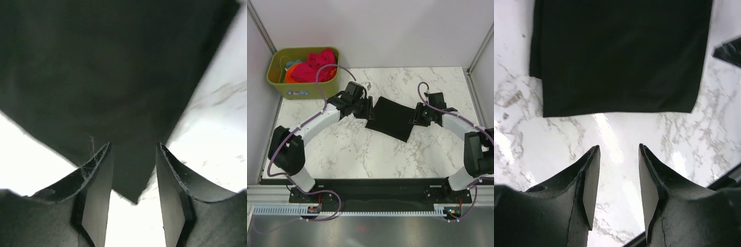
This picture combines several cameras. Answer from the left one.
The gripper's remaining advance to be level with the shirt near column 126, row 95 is 6.1 centimetres.
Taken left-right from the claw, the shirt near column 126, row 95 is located 0.6 centimetres left.
